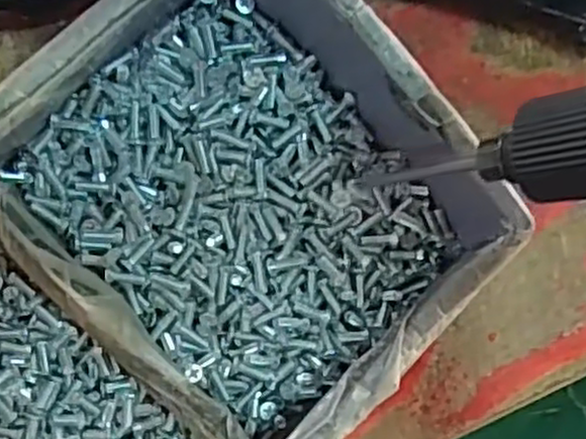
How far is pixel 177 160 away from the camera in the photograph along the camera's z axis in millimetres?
302

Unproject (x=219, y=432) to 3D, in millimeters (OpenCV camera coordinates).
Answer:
(-28, 82, 272)

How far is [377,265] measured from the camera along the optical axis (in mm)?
314

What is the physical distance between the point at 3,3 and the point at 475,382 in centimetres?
27.4

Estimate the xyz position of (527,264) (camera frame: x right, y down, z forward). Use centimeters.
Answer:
(11.2, 2.3, 37.3)

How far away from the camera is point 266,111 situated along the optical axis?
31.2 centimetres

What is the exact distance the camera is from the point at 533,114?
22.8cm

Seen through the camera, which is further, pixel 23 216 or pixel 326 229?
pixel 326 229

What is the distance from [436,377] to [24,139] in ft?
0.708

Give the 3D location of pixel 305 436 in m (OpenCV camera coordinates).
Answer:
(0.005, 0.083, 0.275)

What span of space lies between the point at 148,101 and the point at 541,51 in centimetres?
20.0

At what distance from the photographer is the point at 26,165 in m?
0.278

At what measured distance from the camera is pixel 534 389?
36.9 cm

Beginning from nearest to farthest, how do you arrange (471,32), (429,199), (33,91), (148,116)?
(33,91), (148,116), (429,199), (471,32)

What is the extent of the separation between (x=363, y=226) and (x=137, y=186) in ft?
0.310

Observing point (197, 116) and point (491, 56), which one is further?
point (491, 56)

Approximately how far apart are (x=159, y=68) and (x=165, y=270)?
3.20 inches

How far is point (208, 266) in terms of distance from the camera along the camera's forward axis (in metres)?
0.296

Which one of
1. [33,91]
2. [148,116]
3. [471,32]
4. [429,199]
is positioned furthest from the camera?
[471,32]

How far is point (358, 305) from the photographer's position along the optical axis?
31.1cm

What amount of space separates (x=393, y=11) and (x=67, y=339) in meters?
0.214

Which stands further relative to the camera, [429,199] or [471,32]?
[471,32]

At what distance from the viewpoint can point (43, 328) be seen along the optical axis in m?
0.267
